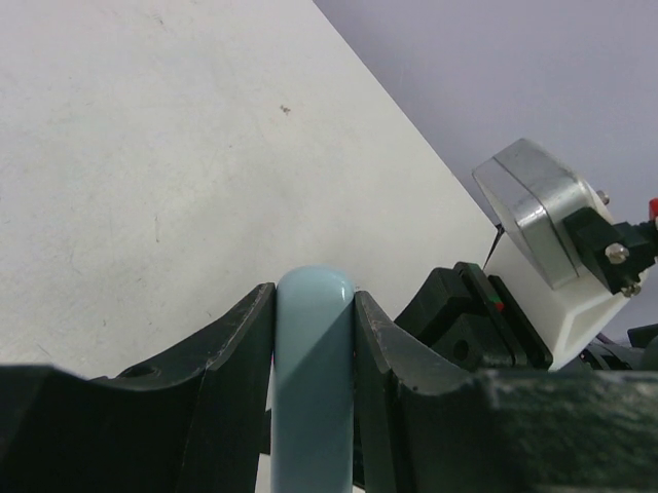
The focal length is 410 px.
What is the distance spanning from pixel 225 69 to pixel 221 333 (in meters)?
0.37

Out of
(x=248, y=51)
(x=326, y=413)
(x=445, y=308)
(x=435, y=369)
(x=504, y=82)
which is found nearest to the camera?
(x=326, y=413)

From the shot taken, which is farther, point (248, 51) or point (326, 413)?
point (248, 51)

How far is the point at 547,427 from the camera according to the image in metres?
0.03

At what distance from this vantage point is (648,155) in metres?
0.49

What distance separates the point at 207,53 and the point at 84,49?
0.365ft

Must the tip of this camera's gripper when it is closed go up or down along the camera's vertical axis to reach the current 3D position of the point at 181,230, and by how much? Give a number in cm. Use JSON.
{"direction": "up", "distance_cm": 3.3}

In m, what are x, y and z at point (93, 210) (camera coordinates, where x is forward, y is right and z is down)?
(0.286, -0.167, -0.029)

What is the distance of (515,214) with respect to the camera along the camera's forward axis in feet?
0.42

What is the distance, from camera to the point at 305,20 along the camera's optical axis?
510 mm

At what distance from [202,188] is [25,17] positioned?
180 millimetres

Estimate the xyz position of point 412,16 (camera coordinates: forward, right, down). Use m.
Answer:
(0.518, 0.111, -0.303)

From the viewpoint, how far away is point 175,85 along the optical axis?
1.188 feet

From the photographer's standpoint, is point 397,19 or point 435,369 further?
point 397,19

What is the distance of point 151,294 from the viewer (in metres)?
0.29

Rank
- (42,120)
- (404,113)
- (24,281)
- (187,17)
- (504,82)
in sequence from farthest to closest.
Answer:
(404,113)
(504,82)
(187,17)
(42,120)
(24,281)

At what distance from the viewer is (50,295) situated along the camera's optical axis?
0.835 feet

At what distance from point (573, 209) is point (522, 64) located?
1.516ft

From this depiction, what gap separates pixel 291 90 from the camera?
0.45 metres

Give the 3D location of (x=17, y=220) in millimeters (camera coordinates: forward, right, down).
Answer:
(258, -200, -20)

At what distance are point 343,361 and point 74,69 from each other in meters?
0.35

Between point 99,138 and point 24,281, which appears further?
point 99,138

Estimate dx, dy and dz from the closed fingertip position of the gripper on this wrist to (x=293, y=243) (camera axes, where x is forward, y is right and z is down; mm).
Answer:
(228, -26, -24)

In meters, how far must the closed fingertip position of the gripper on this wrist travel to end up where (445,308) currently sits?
0.06

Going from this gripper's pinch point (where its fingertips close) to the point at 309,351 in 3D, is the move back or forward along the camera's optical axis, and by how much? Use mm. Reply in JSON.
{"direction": "back", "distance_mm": 63}

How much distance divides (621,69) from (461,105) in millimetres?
182

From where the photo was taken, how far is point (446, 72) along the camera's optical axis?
541 mm
